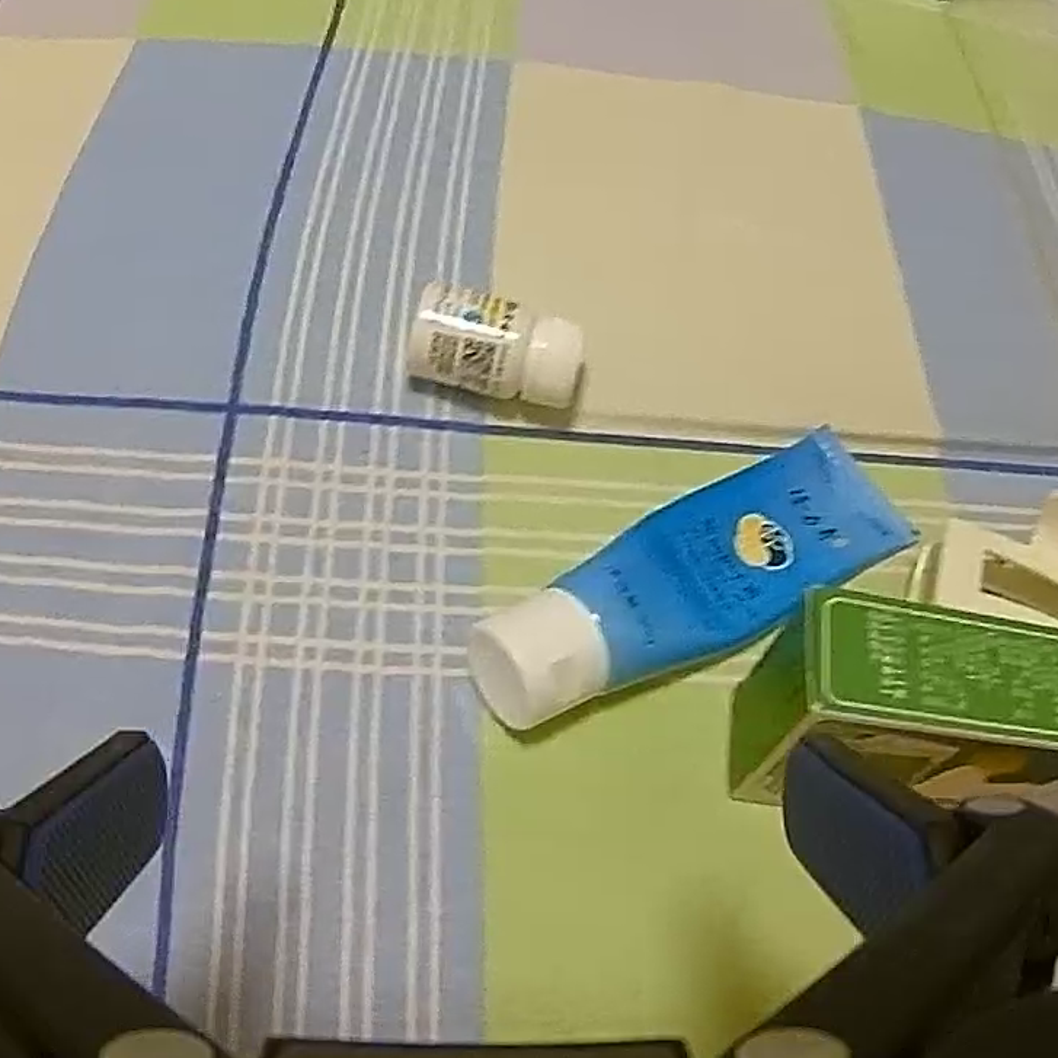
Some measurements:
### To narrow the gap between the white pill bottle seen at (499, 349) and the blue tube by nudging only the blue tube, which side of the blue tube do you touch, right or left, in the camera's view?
right

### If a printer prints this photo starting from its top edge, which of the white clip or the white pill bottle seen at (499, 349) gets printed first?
the white pill bottle

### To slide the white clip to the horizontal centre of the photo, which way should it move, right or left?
left

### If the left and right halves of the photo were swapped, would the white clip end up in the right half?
no

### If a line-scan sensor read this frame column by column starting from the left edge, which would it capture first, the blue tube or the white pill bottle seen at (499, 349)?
the white pill bottle

